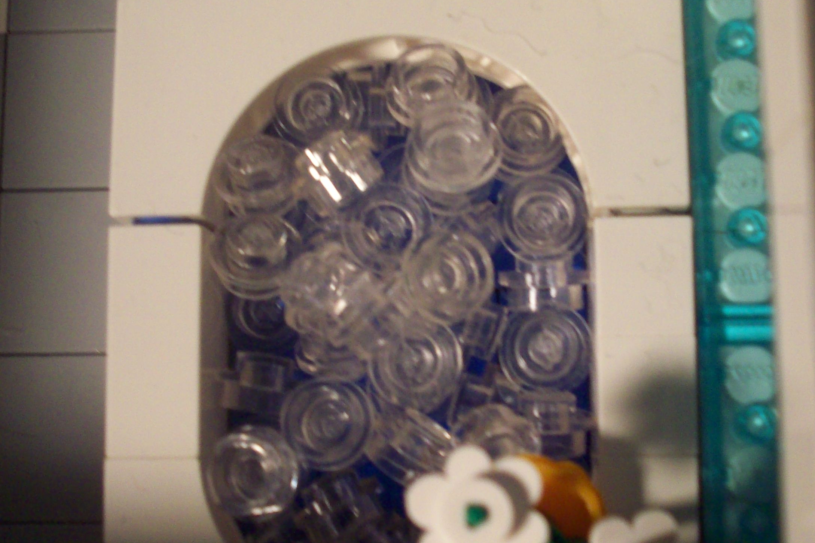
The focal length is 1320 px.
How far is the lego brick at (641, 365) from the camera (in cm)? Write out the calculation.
Endpoints: (646, 216), (646, 506)
Physical size ≈ 2.5 cm
Size in pixels = 506 - 216 = 290 px
Depth = focal length * physical size / size in pixels = 1320 * 2.5 / 290 = 11.4 cm
